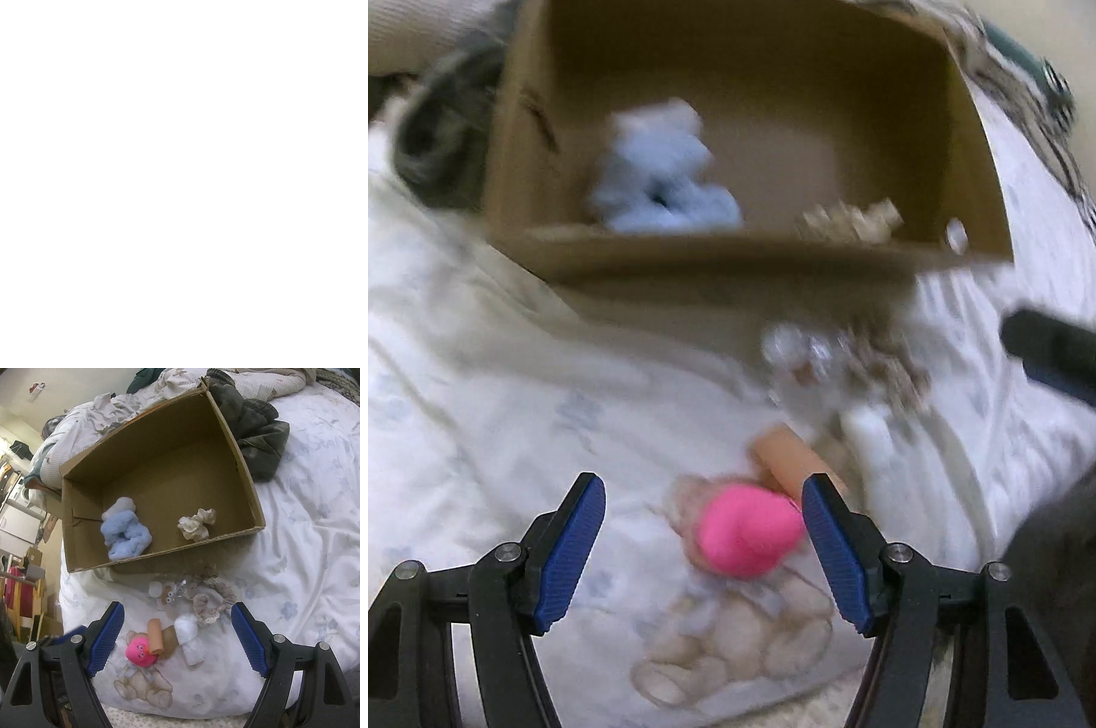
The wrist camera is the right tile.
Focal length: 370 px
distance camera to the pink toy at (746, 534):
0.15 meters
depth to point (812, 288):
0.24 meters
direct distance point (784, 251)–the pink toy at (746, 534):
0.13 meters
depth excess of point (805, 261) over point (784, 251):
0.03 meters
farther-by point (921, 154) vs point (589, 248):
0.10 meters
depth reading for point (972, 294):
0.28 meters
distance from camera to point (519, 447):
0.16 meters
point (589, 248) to point (519, 447) dist:
0.10 meters
